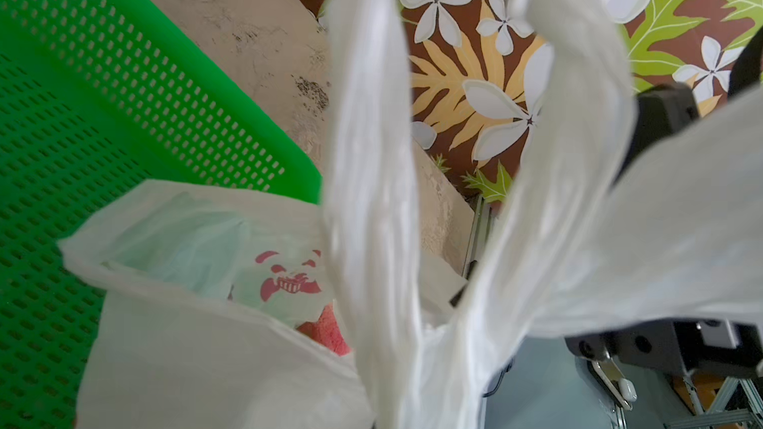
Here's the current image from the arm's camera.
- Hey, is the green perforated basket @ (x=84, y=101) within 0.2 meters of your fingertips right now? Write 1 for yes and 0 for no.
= 0
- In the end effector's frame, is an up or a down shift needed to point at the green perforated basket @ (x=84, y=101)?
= up
